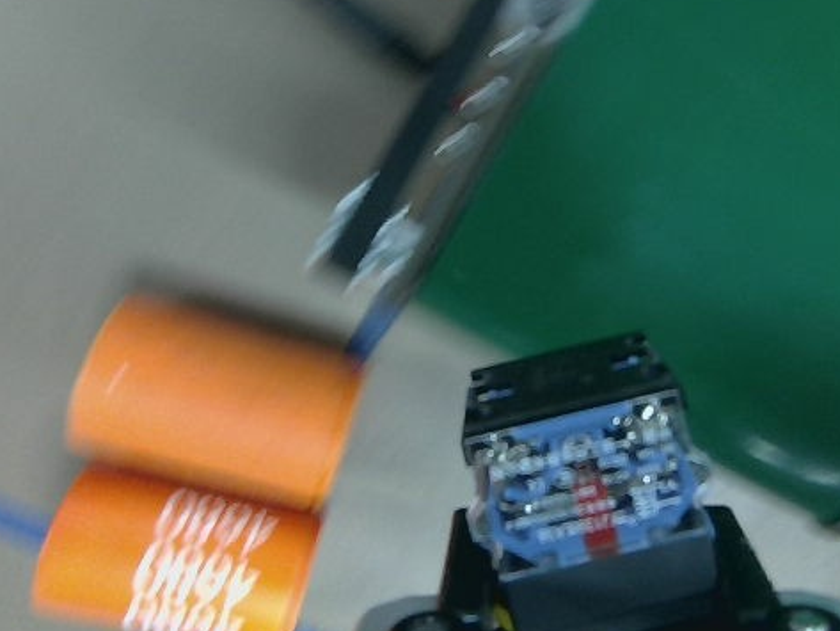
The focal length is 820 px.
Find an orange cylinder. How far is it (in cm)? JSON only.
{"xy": [196, 395], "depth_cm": 26.4}
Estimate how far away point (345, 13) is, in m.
0.27
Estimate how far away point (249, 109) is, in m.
0.27
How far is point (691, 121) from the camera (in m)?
0.22
